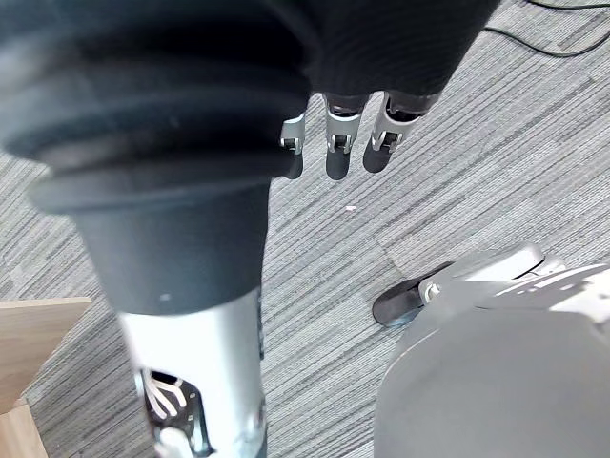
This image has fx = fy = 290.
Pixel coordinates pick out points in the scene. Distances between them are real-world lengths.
The segment joining the spot at (x=547, y=14) and the spot at (x=598, y=259) has a length of 18.8 inches.
The segment joining the spot at (x=533, y=229) and the spot at (x=136, y=297) has a length of 26.2 inches.
The segment joining the spot at (x=411, y=389) and the spot at (x=436, y=369) has a length of 0.6 inches.
The camera is separated from the spot at (x=136, y=297) by 1.9 inches.
From the look of it, the spot at (x=547, y=14) is 21.2 inches from the camera.
